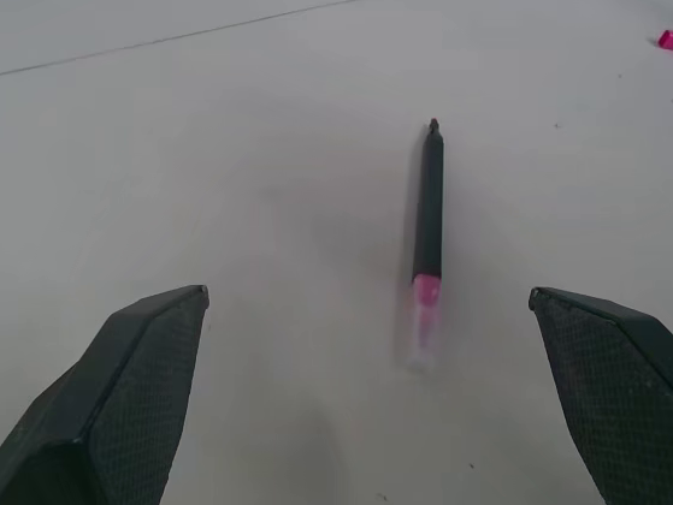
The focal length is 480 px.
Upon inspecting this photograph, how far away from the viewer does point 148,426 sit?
0.069m

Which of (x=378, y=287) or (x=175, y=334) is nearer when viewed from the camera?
(x=175, y=334)

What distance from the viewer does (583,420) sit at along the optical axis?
82 millimetres

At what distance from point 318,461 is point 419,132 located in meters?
0.150

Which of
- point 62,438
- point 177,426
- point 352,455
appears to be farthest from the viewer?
point 352,455

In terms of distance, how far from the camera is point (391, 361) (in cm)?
14.7

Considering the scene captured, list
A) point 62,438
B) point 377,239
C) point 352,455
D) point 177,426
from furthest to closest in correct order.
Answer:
point 377,239 > point 352,455 > point 177,426 > point 62,438

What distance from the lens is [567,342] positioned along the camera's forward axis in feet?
0.290

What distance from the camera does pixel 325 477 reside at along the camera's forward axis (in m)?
0.120

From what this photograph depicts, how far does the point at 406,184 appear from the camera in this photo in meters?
0.197

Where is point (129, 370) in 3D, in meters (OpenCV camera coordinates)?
(-0.029, 0.016, 0.064)

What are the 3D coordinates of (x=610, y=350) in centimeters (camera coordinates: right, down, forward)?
(4.3, 1.5, 7.5)

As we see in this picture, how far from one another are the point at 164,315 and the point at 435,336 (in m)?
0.099

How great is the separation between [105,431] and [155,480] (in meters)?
0.018

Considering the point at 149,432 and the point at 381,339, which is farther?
the point at 381,339

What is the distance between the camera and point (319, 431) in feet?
0.421

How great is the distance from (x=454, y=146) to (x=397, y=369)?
0.114 metres

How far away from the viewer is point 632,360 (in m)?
0.069

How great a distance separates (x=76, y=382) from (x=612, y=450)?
8.0 centimetres

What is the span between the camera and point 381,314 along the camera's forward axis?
15.8 cm

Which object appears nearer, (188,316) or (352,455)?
(188,316)

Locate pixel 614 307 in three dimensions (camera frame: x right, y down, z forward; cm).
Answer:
(4.7, 0.9, 8.1)
